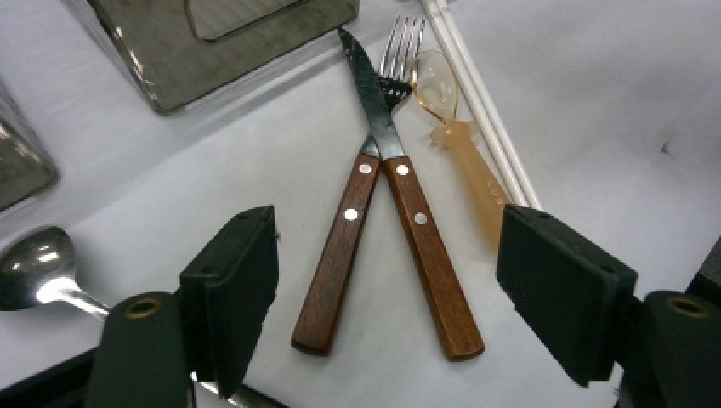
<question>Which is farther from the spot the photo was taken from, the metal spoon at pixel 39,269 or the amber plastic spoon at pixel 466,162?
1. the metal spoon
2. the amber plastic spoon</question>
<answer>2</answer>
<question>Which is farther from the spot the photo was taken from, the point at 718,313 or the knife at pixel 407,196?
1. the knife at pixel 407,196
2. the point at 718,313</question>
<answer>1</answer>
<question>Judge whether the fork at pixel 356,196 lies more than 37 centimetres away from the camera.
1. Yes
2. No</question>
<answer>2</answer>
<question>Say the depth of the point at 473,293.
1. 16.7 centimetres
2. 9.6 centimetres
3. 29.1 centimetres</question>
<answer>1</answer>
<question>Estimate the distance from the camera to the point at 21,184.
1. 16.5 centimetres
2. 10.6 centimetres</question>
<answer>1</answer>
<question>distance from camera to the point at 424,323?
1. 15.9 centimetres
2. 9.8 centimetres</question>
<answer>1</answer>
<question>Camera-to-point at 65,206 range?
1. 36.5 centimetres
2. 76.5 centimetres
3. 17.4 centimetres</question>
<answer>3</answer>
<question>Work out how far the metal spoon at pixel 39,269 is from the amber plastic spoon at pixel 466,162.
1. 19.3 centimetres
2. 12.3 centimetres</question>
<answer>1</answer>
